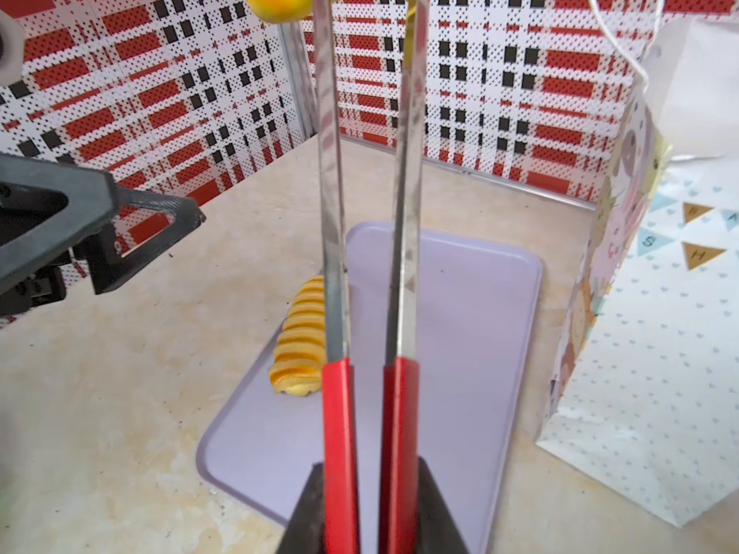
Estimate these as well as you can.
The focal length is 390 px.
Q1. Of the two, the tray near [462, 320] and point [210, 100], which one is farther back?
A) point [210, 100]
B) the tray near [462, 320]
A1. A

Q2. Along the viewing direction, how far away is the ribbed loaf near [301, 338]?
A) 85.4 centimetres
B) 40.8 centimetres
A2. B

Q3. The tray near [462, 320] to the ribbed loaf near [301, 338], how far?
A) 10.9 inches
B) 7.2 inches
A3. B

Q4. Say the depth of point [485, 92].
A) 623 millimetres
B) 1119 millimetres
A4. A

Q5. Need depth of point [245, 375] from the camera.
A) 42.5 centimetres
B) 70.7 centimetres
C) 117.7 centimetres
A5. A

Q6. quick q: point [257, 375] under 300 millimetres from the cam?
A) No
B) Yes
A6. A

